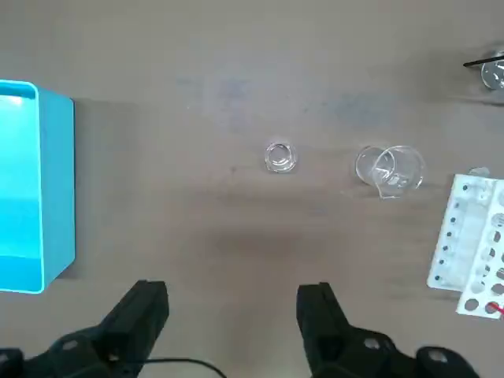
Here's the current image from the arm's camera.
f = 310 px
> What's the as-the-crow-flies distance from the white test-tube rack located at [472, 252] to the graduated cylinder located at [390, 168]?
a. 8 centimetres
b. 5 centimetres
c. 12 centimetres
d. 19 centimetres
d
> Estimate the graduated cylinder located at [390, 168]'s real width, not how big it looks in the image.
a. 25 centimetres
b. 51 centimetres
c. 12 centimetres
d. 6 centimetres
c
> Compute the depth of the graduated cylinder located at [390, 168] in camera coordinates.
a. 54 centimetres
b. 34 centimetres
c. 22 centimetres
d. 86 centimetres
a
